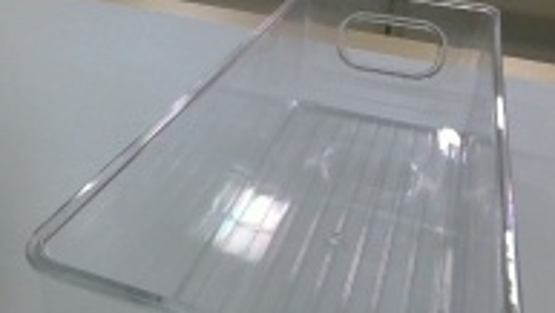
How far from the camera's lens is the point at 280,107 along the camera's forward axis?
0.340 m

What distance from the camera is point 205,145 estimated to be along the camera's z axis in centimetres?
22.8

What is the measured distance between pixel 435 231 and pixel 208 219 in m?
0.098

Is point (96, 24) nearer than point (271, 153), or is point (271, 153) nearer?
point (271, 153)

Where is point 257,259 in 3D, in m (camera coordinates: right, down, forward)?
(-0.009, 0.040, 0.251)

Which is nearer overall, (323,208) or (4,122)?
(323,208)

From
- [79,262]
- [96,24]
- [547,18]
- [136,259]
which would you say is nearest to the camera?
[79,262]

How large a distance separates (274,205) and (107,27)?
25.2cm

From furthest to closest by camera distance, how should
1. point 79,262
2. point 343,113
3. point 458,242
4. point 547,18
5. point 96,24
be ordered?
1. point 547,18
2. point 96,24
3. point 343,113
4. point 458,242
5. point 79,262

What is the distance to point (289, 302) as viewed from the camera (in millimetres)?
233

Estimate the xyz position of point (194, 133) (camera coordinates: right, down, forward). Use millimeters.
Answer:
(-29, -8, 210)

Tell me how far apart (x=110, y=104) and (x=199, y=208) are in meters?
0.144

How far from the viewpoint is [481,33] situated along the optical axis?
0.322 m

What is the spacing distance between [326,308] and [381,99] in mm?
160

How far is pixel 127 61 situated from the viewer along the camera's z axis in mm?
409

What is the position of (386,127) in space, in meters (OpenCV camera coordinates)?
(0.059, -0.017, 0.354)

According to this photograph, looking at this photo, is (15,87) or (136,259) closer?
(136,259)

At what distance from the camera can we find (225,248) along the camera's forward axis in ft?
0.833

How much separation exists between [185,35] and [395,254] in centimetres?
26.3

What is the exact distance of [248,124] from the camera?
28.0cm

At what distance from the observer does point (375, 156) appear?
32.8cm

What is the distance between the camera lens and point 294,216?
10.94 inches

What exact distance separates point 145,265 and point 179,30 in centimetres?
30.7
